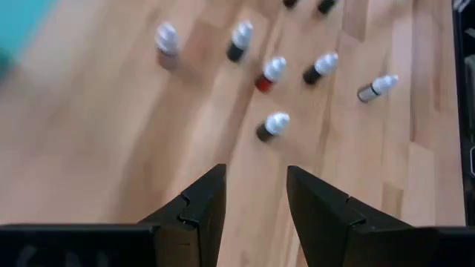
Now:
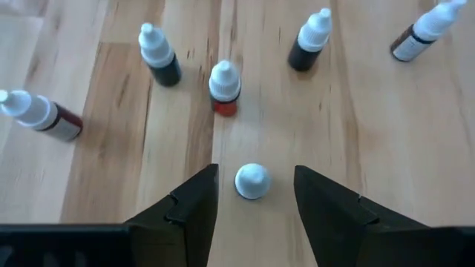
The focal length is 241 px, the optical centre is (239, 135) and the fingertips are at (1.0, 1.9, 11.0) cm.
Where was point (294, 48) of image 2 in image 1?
[310, 69]
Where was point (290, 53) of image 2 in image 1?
[306, 71]
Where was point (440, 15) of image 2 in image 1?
[386, 82]
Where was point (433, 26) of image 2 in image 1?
[382, 86]
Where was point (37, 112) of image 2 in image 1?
[169, 43]
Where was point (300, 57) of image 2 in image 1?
[311, 75]
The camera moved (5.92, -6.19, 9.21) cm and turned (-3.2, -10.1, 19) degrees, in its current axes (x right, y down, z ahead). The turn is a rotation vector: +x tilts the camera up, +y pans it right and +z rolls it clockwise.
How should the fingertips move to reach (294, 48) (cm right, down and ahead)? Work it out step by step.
In image 1: (310, 69)
Lens distortion: small
Without the rotation = (310, 69) rotated by (3.2, 10.1, -19) degrees = (330, 21)
Parallax in x = 330 − 294 = 36 px
Pixels from centre = 330 − 239 = 91 px
Depth = (focal length × move right − pixels from centre × move ahead) / parallax = (241 × 5.92 − 91 × 9.21) / 36 = (1426.72 − 838.11) / 36 = 588.61 / 36 = 16.4 cm
Right of the camera = (x − centre x) × depth / focal length = (294 − 239) × 16.4 / 241 = 3.7 cm
Down from the camera = (y − centre y) × depth / focal length = (48 − 135) × 16.4 / 241 = -5.9 cm
Offset = (right, down, depth) − fingertips = (3.7, -5.9, 16.4) − (1.0, 1.9, 11.0) = (2.7, -7.8, 5.4) cm
Between the fingers? no
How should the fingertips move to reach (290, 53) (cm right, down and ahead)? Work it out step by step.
In image 1: (306, 71)
Lens distortion: small
Without the rotation = (306, 71) rotated by (3.2, 10.1, -19) degrees = (326, 25)
Parallax in x = 326 − 290 = 36 px
Pixels from centre = 326 − 239 = 87 px
Depth = (focal length × move right − pixels from centre × move ahead) / parallax = (241 × 5.92 − 87 × 9.21) / 36 = (1426.72 − 801.27) / 36 = 625.45 / 36 = 17.4 cm
Right of the camera = (x − centre x) × depth / focal length = (290 − 239) × 17.4 / 241 = 3.7 cm
Down from the camera = (y − centre y) × depth / focal length = (53 − 135) × 17.4 / 241 = -5.9 cm
Offset = (right, down, depth) − fingertips = (3.7, -5.9, 17.4) − (1.0, 1.9, 11.0) = (2.7, -7.8, 6.4) cm
Between the fingers? no
